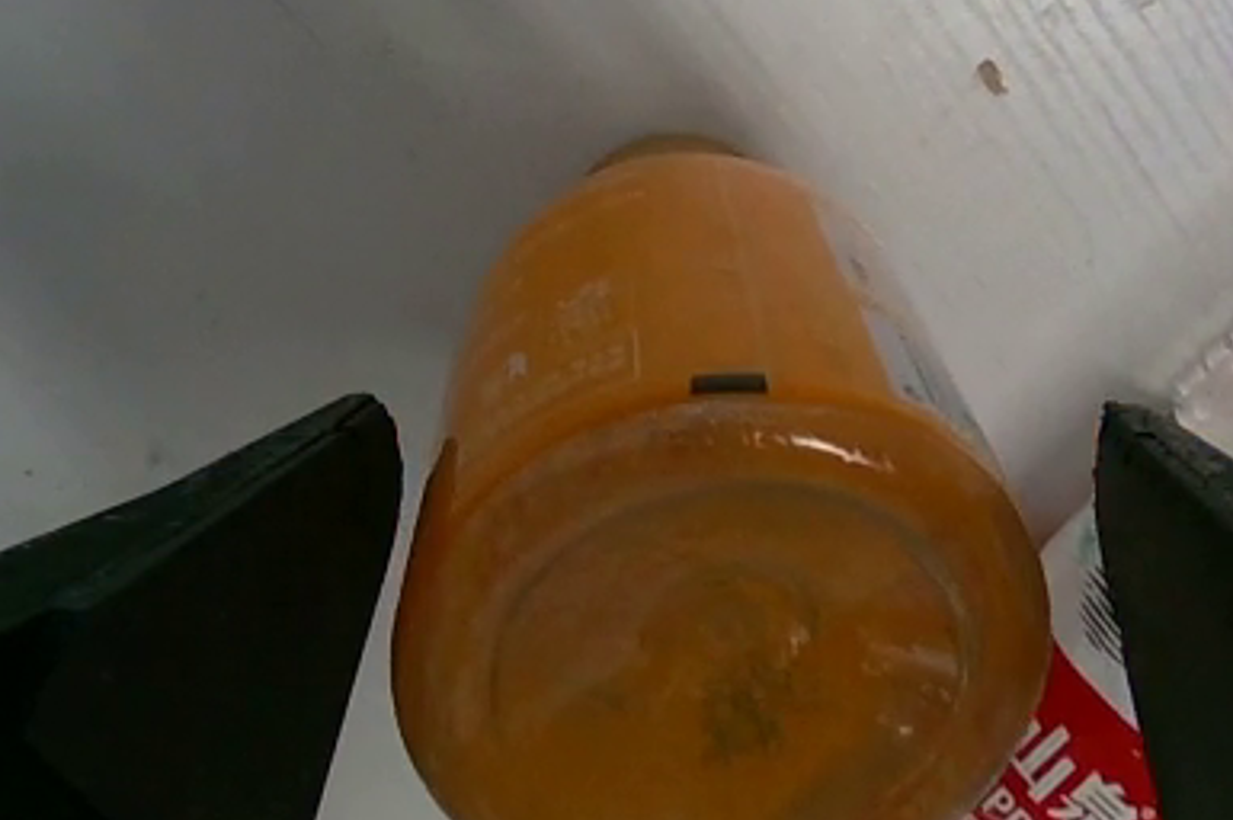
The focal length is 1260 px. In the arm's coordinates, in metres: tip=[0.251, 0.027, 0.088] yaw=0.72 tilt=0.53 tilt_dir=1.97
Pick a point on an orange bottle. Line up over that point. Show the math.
Orange bottle: pixel (722, 635)
Where the gripper would land: (740, 428)
Offset right in the picture ~ -0.006 m
Offset up in the picture ~ -0.004 m
Picture right, in the arm's axes = (cos(yaw), sin(yaw)) = (cos(0.72), sin(0.72)) = (0.752, 0.659)
Picture up, in the arm's axes = (-sin(yaw), cos(yaw)) = (-0.659, 0.752)
Move = offset right * picture right + offset up * picture up = -0.006 * (0.752, 0.659) + (-0.004) * (-0.659, 0.752) = (-0.002, -0.007) m
Goal = tip + move = (0.251, 0.027) + (-0.002, -0.007) = (0.249, 0.020) m
Length of the move = sqrt((-0.002)**2 + (-0.007)**2) = 0.007 m
Lined up before the move (within 0.02 m)? 0.007 < 0.02, so yes
